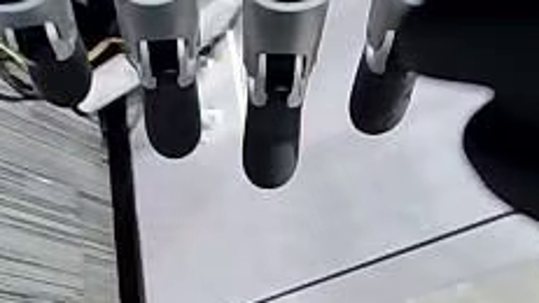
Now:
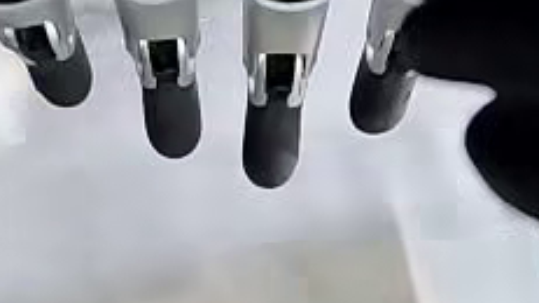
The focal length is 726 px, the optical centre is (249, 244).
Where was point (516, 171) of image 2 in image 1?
on the gripper
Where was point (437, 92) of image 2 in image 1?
out of view
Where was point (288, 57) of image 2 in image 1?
on the gripper
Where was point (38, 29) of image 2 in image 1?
on the gripper
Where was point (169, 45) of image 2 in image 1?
on the gripper
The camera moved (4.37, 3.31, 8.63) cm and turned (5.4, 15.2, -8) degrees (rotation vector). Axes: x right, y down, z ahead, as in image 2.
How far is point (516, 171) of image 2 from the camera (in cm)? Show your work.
In image 1: it moves with the camera, so can't triangulate
Depth ≈ 7.0 cm
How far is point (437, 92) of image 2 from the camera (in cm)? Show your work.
In image 1: out of view, so can't triangulate
Depth ≈ 76.7 cm
